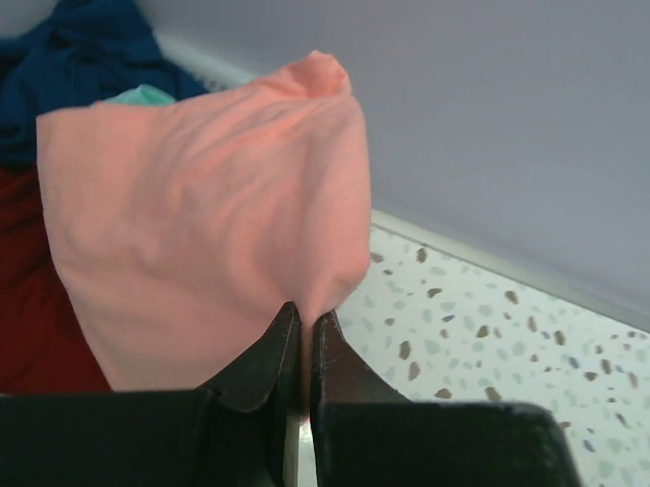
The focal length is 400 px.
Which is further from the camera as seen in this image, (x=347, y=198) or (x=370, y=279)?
(x=370, y=279)

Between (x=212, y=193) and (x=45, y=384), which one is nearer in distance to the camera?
(x=212, y=193)

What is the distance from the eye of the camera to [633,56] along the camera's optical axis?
28.0cm

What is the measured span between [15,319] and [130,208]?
0.681 ft

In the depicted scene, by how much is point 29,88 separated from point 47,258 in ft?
0.432

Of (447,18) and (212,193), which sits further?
(447,18)

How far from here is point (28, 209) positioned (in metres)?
0.308

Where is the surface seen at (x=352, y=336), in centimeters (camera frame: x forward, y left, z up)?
(41.8, -2.3, -9.4)

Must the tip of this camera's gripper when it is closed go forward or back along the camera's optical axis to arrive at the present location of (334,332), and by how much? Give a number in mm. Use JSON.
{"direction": "back", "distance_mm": 37}

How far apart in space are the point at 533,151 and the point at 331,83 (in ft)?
0.867

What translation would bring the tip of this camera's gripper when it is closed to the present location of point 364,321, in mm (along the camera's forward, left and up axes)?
(281, -43, -56)

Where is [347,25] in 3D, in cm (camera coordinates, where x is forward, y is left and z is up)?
(31.5, -1.3, 17.7)

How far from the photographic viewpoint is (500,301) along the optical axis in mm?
488

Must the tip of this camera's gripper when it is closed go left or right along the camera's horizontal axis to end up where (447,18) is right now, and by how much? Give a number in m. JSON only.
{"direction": "right", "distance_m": 0.094}

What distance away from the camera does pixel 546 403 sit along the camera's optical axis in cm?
45.0

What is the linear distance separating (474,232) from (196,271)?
1.355 ft

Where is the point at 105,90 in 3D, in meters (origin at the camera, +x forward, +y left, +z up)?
(0.325, 0.188, 0.130)

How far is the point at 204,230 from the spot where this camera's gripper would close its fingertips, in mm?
53

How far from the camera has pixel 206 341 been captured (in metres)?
0.152

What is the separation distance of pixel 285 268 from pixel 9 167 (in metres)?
0.274

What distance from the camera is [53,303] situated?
0.312 m

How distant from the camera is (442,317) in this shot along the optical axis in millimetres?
457

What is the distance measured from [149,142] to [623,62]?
32.6 cm

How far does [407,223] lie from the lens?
19.81 inches

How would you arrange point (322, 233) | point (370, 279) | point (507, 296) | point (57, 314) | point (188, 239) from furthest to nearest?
point (507, 296), point (370, 279), point (57, 314), point (188, 239), point (322, 233)

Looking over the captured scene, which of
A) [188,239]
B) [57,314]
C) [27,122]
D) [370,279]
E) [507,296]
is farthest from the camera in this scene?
[507,296]

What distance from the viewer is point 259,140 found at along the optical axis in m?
0.173
